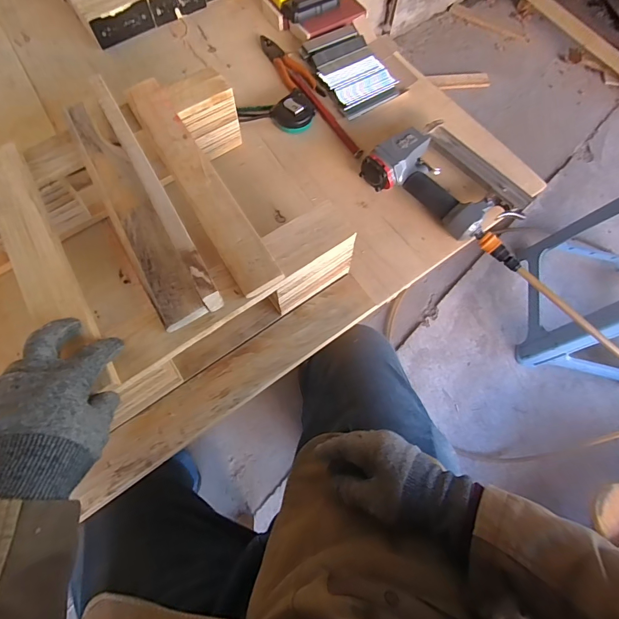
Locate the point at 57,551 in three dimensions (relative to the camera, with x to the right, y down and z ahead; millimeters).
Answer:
(-167, 158, 268)

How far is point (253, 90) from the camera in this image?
67.0 cm

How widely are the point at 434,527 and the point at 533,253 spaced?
100.0 cm

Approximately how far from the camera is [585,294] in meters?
1.15

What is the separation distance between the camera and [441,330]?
3.840 feet

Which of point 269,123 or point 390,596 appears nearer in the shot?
point 390,596

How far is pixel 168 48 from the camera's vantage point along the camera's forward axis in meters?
0.70

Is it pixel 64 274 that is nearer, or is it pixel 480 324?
pixel 64 274

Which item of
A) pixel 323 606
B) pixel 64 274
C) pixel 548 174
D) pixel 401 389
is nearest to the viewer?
pixel 323 606

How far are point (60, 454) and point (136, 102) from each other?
43.4 cm

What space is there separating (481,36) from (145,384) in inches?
71.34

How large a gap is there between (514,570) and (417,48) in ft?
5.80

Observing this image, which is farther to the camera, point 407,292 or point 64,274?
point 407,292

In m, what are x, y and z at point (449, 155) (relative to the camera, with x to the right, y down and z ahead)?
(0.229, -0.255, 0.604)

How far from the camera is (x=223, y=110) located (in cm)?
54.4

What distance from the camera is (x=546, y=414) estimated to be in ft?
3.68

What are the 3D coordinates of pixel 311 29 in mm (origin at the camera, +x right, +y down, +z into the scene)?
(4, -536, 674)

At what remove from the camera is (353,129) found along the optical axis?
63.9 centimetres

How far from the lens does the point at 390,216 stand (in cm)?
60.4

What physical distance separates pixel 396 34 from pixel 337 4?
988mm

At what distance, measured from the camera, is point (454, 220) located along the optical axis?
56.0cm

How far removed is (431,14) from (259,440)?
68.32 inches

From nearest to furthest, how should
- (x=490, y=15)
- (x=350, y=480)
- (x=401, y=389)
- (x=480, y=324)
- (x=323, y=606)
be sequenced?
(x=323, y=606) → (x=350, y=480) → (x=401, y=389) → (x=480, y=324) → (x=490, y=15)
